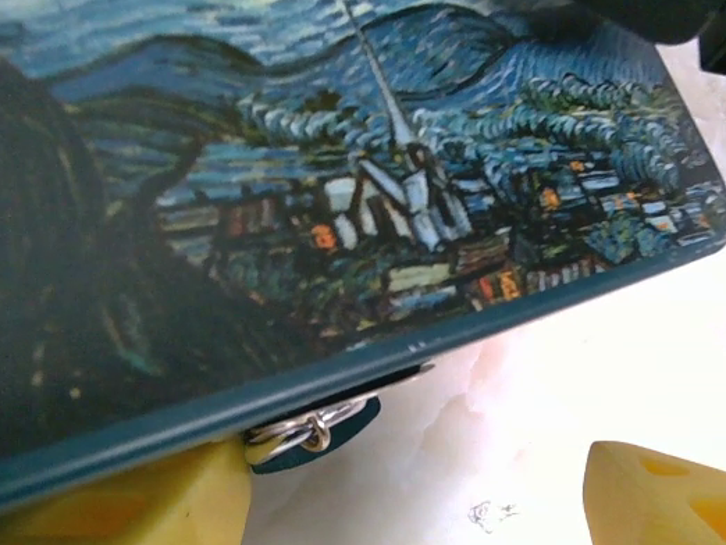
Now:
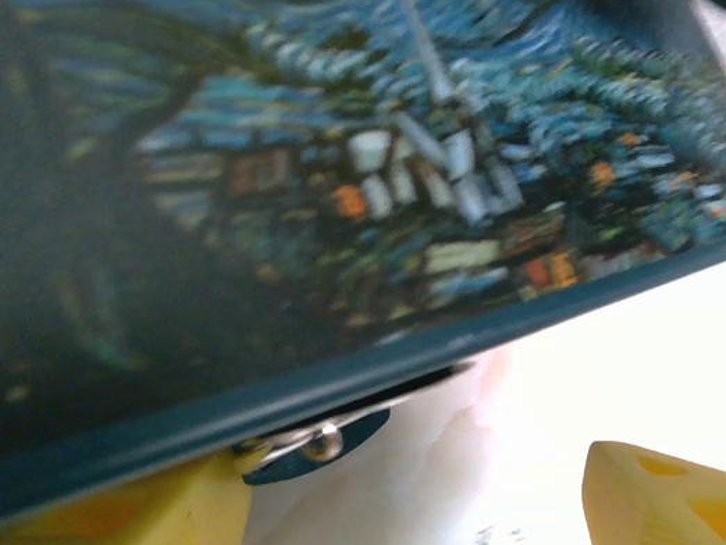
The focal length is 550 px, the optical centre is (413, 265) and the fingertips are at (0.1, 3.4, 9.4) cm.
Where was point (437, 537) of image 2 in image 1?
[434, 511]
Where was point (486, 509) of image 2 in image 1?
[482, 487]
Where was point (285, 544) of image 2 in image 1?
[294, 517]
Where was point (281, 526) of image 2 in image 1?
[290, 501]
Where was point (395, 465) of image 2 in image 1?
[394, 446]
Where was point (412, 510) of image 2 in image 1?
[410, 487]
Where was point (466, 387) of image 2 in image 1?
[457, 378]
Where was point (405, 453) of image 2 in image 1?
[402, 437]
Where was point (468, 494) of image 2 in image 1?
[463, 473]
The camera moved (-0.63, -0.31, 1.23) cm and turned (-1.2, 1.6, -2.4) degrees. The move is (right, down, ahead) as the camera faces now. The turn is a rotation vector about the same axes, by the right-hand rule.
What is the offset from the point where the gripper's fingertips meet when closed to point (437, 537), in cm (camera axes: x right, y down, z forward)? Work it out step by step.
Match in image 1: (434, 511)
Lens distortion: small
Corrected for the turn = (434, 511) rotated by (1.2, -1.6, 2.4) degrees = (409, 498)
Shift in y = 498 − 537 = -39 px
Pixels from centre = 498 − 265 = 233 px
Depth = (focal length × move down − pixels from centre × move ahead) ÷ shift = (550 × (-0.31) − 233 × 1.23) ÷ (-39) = (-170.5 − 286.59) ÷ (-39) = -457.09 ÷ (-39) = 11.7 cm
Right of the camera = (x − centre x) × depth ÷ focal length = (437 − 413) × 11.7 ÷ 550 = 0.5 cm
Down from the camera = (y − centre y) × depth ÷ focal length = (537 − 265) × 11.7 ÷ 550 = 5.8 cm
From the fingertips = (right, down, depth) − fingertips = (0.5, 5.8, 11.7) − (0.1, 3.4, 9.4) = (0.4, 2.4, 2.3) cm
Between the fingers? no
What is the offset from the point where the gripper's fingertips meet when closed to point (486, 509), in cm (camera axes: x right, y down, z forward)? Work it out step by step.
Match in image 1: (482, 487)
Lens distortion: small
Corrected for the turn = (482, 487) rotated by (1.2, -1.6, 2.4) degrees = (457, 475)
Shift in y = 475 − 509 = -34 px
Pixels from centre = 475 − 265 = 210 px
Depth = (focal length × move down − pixels from centre × move ahead) ÷ shift = (550 × (-0.31) − 210 × 1.23) ÷ (-34) = (-170.5 − 258.3) ÷ (-34) = -428.8 ÷ (-34) = 12.6 cm
Right of the camera = (x − centre x) × depth ÷ focal length = (486 − 413) × 12.6 ÷ 550 = 1.7 cm
Down from the camera = (y − centre y) × depth ÷ focal length = (509 − 265) × 12.6 ÷ 550 = 5.6 cm
From the fingertips = (right, down, depth) − fingertips = (1.7, 5.6, 12.6) − (0.1, 3.4, 9.4) = (1.6, 2.2, 3.2) cm
Between the fingers? no
